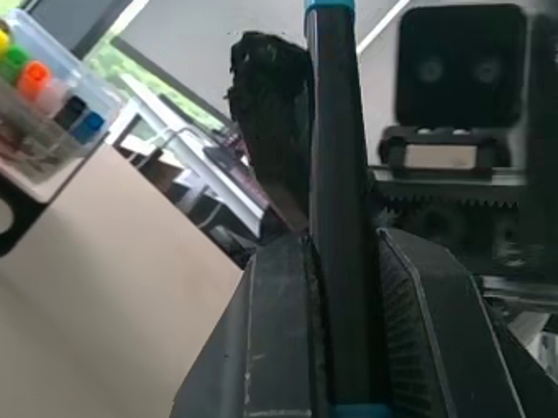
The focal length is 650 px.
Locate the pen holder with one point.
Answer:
(5, 138)

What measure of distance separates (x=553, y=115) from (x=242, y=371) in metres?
0.147

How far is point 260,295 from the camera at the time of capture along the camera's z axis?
0.247ft

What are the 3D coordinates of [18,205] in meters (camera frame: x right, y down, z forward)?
(-0.129, -0.002, 0.320)

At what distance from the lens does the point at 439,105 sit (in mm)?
199

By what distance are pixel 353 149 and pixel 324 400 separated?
0.050m

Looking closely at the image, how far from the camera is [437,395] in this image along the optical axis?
6.1cm

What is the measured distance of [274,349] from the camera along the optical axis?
6.6 cm

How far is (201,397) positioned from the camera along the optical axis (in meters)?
0.065

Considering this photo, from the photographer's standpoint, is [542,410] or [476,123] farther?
[476,123]

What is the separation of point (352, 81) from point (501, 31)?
0.296ft

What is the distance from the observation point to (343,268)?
0.086 m

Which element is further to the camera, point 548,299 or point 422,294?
point 548,299

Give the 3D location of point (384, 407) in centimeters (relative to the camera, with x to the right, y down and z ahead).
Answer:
(1.2, 2.3, 7.3)

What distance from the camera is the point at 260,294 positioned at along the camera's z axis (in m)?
0.076

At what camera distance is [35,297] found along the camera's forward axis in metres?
0.314

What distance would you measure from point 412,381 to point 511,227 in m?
0.109

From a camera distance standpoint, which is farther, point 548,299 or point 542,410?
point 548,299
